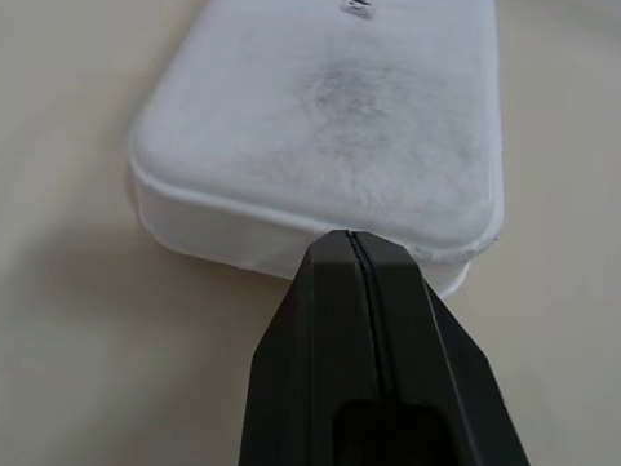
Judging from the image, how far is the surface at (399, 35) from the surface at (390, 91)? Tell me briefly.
Best guess: 2.3 cm.
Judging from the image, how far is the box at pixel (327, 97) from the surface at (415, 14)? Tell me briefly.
Best guess: 4.4 cm.
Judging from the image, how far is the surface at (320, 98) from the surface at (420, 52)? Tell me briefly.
Best guess: 3.3 cm.
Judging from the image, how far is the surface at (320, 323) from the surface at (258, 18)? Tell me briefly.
Best guess: 9.4 cm.
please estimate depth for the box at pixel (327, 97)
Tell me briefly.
About 11.4 cm from the camera.
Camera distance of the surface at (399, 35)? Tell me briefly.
13.0 cm.
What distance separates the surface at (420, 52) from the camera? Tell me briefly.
12.7 cm.
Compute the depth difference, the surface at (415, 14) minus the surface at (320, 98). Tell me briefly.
Looks like 2.3 cm.
